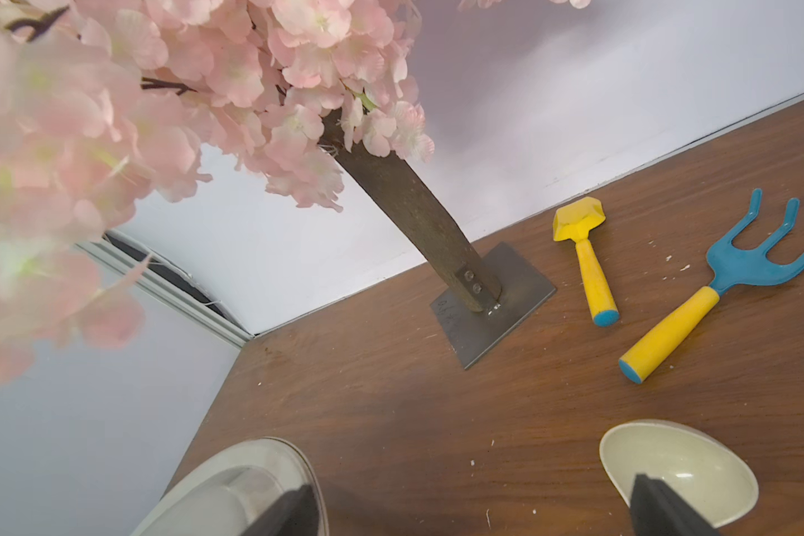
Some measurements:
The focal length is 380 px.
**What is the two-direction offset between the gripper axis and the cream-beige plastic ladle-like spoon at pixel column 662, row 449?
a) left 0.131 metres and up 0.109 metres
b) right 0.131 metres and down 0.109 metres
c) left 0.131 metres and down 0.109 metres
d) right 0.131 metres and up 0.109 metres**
b)

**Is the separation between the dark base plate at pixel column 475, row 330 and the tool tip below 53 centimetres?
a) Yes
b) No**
a)

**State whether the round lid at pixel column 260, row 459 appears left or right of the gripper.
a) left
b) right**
a)

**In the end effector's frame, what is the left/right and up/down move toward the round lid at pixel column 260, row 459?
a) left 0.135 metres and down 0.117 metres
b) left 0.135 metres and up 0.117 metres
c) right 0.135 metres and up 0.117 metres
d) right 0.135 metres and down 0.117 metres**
a)

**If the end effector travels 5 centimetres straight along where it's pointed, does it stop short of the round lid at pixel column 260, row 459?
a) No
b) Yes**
b)

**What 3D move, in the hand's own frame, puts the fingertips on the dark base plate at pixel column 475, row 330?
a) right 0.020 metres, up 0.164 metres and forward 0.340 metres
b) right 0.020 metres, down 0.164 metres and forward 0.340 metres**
b)

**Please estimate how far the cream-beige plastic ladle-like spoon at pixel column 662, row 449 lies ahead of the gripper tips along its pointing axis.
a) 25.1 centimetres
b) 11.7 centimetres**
b)

